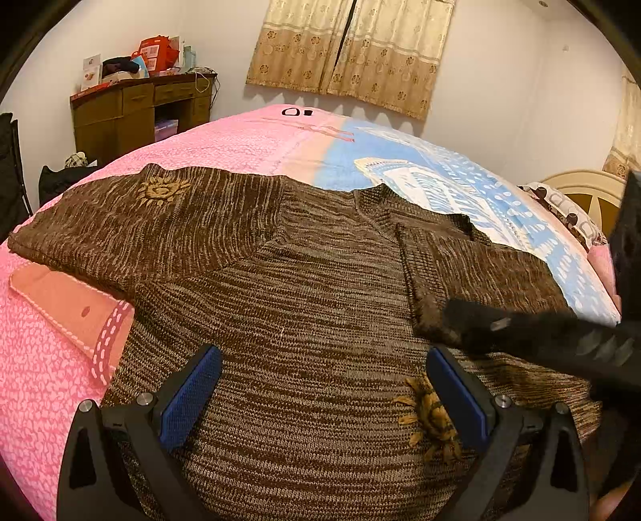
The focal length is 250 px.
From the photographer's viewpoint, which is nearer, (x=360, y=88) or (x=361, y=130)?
(x=361, y=130)

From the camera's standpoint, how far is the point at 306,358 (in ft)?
0.36

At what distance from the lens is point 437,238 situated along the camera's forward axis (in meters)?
0.22

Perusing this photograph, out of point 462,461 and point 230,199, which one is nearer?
point 462,461

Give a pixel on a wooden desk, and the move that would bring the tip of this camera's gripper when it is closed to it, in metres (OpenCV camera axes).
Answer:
(140, 112), offset (-1.018, -0.947, 0.727)

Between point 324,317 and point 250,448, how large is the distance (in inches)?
2.94

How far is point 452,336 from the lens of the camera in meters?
0.12

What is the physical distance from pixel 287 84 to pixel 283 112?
1200mm

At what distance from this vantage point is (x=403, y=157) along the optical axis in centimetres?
48.2

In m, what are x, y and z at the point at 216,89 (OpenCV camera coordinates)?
(-0.903, -1.576, 1.494)

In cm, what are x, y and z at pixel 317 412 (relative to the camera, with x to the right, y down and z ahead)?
(-0.2, 5.7, 9.1)

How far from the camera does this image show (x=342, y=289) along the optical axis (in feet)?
0.48

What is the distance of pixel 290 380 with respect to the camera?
100 millimetres

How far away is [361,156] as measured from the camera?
1.284 ft

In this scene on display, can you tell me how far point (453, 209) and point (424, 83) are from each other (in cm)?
178.6

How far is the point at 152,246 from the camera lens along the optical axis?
0.13 m

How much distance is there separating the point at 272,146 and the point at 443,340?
12.92 inches

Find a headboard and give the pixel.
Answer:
(585, 196)

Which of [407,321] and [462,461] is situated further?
[407,321]

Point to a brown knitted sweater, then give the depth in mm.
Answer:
(321,289), 142 mm
